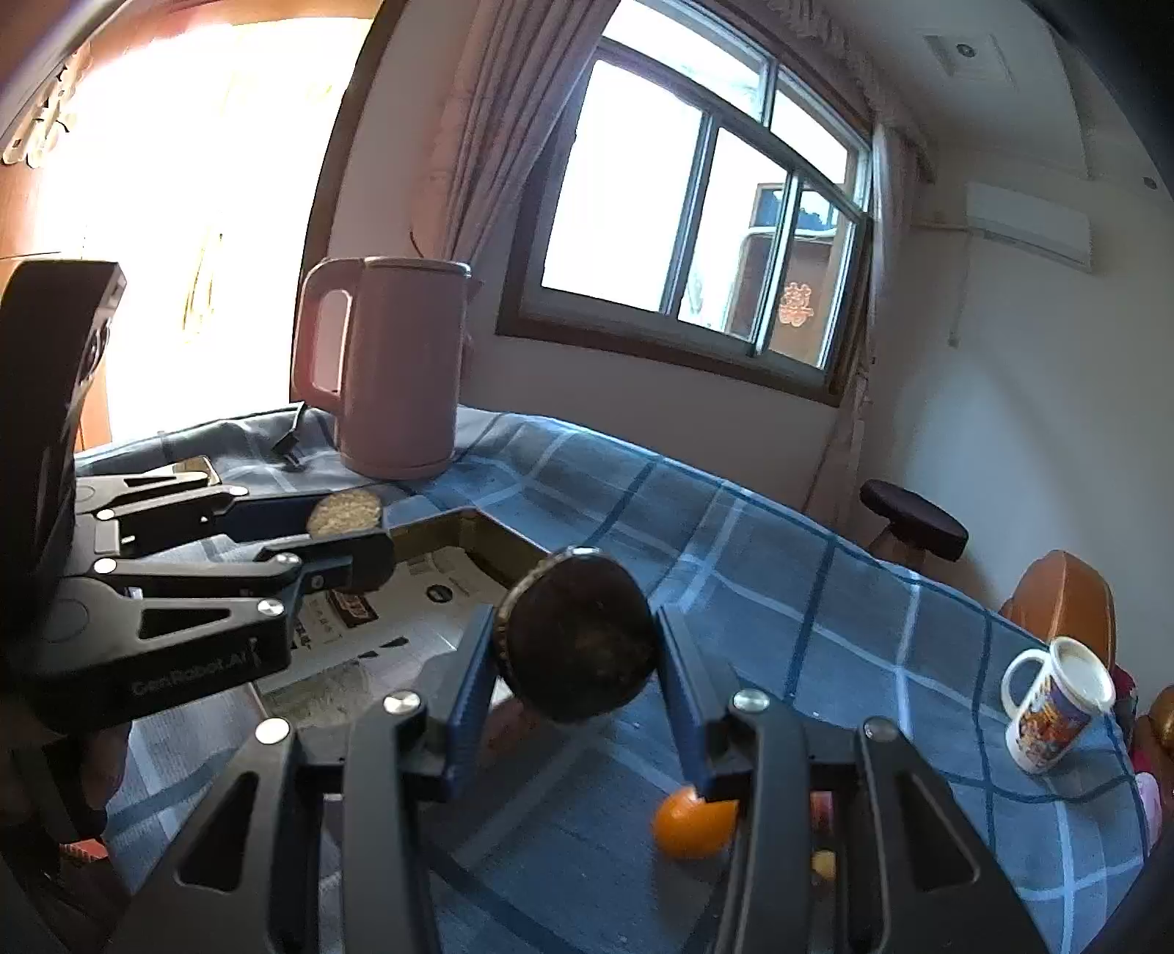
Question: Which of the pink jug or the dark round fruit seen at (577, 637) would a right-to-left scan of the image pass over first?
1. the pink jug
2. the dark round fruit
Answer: 2

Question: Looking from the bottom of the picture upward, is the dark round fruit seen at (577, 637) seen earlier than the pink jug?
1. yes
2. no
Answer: 1

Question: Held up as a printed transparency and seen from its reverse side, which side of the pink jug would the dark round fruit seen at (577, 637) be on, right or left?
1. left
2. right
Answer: 1

